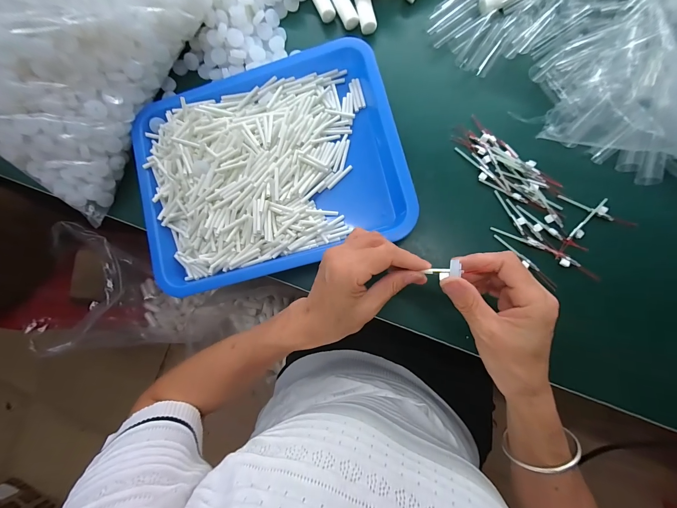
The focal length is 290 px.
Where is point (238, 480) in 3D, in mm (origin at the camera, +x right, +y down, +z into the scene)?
(-74, 169, 218)

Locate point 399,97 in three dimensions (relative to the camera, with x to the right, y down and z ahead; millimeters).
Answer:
(82, -209, 391)

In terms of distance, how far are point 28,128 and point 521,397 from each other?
56.8 centimetres

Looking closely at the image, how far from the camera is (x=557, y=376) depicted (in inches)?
17.95

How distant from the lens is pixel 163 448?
9.90 inches

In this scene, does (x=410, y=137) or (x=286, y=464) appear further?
(x=410, y=137)

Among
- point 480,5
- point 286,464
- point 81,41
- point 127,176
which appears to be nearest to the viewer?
point 286,464

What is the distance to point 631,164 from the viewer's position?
1.048 feet

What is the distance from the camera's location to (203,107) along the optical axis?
371 mm

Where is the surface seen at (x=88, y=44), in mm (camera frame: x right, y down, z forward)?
(-277, -231, 323)

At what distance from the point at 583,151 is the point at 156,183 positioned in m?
0.522

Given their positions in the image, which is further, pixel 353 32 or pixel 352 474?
pixel 353 32

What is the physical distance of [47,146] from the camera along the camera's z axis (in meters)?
0.350

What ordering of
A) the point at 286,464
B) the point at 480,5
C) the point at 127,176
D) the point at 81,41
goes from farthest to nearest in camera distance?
the point at 127,176 → the point at 480,5 → the point at 81,41 → the point at 286,464

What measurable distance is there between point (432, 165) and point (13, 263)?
90.4cm

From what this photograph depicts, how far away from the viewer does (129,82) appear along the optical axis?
0.367 m

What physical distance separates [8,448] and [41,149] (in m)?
1.718

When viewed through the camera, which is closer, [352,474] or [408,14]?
[352,474]

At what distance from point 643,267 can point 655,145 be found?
0.153 metres

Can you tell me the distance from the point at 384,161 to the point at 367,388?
0.295m

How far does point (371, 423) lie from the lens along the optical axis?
276mm

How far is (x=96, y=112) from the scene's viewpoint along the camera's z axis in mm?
352

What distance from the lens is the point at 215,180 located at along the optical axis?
0.360 meters
